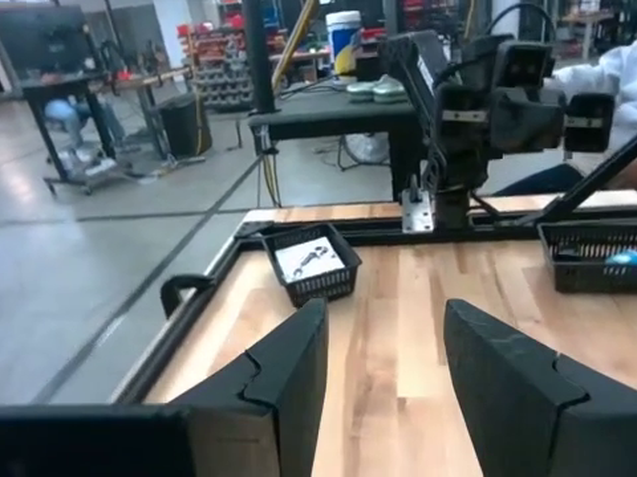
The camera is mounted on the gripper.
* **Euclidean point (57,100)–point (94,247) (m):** 1.38
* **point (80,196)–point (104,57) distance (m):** 1.06
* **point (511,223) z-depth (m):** 0.62
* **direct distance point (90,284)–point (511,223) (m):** 2.11
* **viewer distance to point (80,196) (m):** 3.36
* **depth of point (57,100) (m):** 3.22
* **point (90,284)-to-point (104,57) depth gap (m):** 1.15
